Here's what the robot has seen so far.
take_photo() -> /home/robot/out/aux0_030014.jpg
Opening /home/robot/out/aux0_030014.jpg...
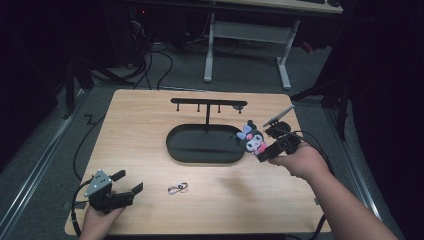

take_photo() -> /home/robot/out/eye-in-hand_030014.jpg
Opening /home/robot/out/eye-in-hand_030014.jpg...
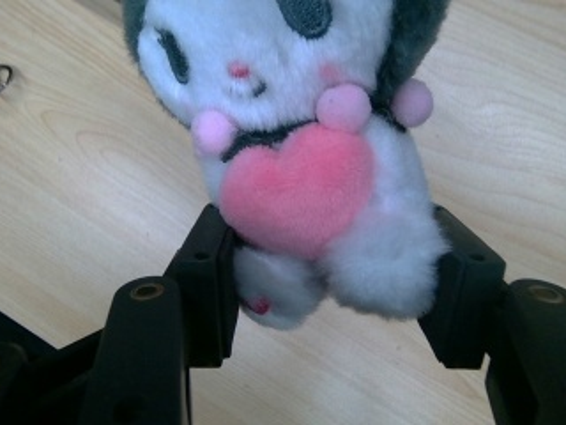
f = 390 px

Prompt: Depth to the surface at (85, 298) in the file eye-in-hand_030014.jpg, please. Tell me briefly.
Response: Somewhere near 11 inches.

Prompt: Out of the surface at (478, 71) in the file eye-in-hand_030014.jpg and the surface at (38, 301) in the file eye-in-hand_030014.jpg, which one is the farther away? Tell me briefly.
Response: The surface at (38, 301) in the file eye-in-hand_030014.jpg sits farther back.

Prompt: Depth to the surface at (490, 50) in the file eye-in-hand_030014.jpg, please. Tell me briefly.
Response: It's roughly 9 inches from the lens.

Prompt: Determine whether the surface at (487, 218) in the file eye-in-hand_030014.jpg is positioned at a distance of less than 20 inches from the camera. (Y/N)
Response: Y

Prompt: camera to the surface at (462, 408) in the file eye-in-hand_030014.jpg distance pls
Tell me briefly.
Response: Maybe 10 inches.

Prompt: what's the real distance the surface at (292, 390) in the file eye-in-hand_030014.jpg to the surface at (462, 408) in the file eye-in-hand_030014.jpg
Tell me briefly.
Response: I'd say 4 inches.

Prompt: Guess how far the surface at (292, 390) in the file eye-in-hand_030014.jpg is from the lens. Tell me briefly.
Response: Around 10 inches.

